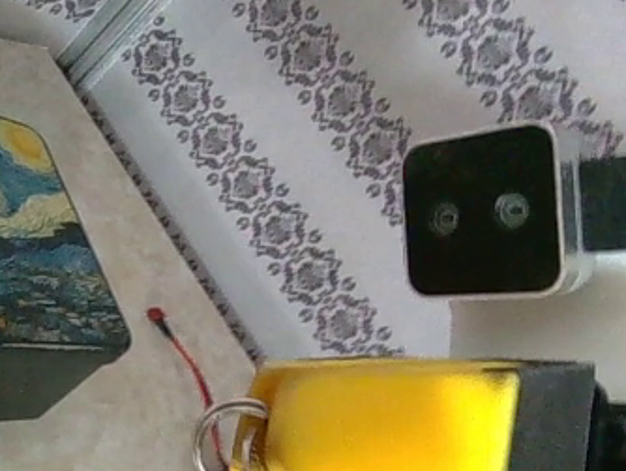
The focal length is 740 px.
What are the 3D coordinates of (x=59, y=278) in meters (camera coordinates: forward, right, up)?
(0.404, -0.144, -0.024)

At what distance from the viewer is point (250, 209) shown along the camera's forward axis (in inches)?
30.93

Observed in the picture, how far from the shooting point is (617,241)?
7.21 inches

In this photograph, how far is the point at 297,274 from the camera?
0.769 m

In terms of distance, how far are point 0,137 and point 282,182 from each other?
364 millimetres

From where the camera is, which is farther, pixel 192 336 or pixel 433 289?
pixel 192 336

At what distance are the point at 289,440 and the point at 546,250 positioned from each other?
95 mm

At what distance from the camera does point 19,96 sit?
672 millimetres

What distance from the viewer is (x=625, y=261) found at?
7.36 inches

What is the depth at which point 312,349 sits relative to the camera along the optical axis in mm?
765

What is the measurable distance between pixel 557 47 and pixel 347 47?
191 millimetres

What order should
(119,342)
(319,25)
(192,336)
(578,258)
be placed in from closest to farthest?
(578,258) → (119,342) → (192,336) → (319,25)

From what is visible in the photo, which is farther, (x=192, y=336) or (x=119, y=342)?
(x=192, y=336)

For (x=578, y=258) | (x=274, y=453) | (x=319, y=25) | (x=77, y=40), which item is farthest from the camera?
(x=77, y=40)

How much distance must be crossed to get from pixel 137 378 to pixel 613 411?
1.426 ft

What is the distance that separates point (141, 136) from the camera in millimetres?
829

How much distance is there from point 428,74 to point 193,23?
26.3 centimetres

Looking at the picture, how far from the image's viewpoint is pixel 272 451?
4.23 inches

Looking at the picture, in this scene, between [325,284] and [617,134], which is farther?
[325,284]

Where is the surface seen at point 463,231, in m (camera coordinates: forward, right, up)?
(0.192, 0.037, 0.001)

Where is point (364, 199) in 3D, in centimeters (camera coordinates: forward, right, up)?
(74.3, 4.9, 3.4)

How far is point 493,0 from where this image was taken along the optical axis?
0.693 meters

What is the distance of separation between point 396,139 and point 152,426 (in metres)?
0.364
